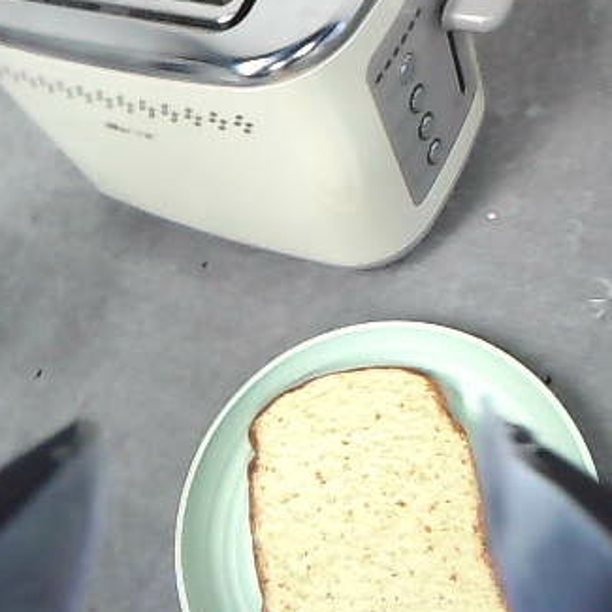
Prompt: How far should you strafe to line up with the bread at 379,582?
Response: About 0.038 m to the right.

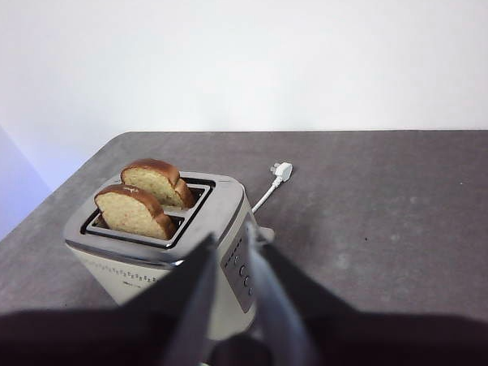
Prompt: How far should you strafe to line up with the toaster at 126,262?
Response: About 0.129 m to the left.

